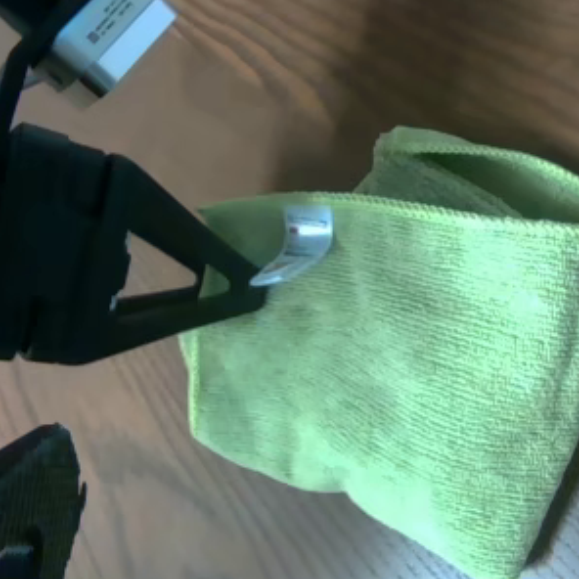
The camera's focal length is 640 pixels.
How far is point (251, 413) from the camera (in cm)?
26.9
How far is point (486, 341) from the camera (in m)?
0.21
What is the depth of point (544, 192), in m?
0.23
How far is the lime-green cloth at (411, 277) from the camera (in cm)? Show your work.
Real size ~ 14.7 cm
Edge pixels: (321, 489), (468, 144)
Size in the image = sqrt((468 - 321)**2 + (489 - 144)**2) = 375 px
Distance from the camera = focal length * real size / size in the image = 640 * 14.7 / 375 = 25.1 cm
